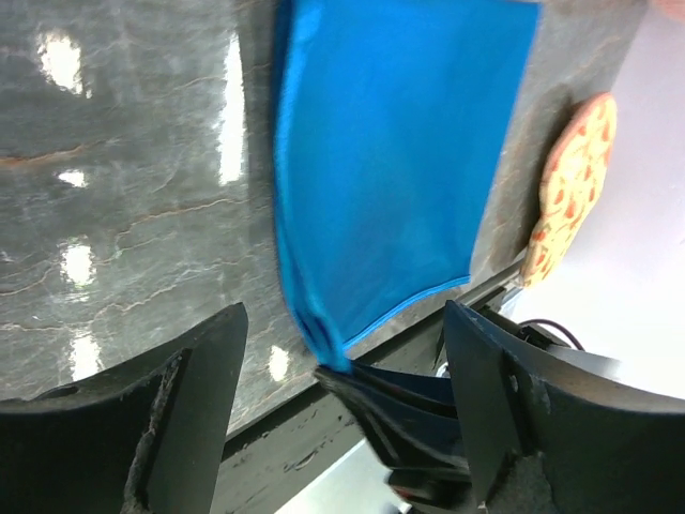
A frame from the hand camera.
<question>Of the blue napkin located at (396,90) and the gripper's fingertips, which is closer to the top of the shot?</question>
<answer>the blue napkin located at (396,90)</answer>
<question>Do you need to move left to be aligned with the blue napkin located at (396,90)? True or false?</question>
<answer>false</answer>
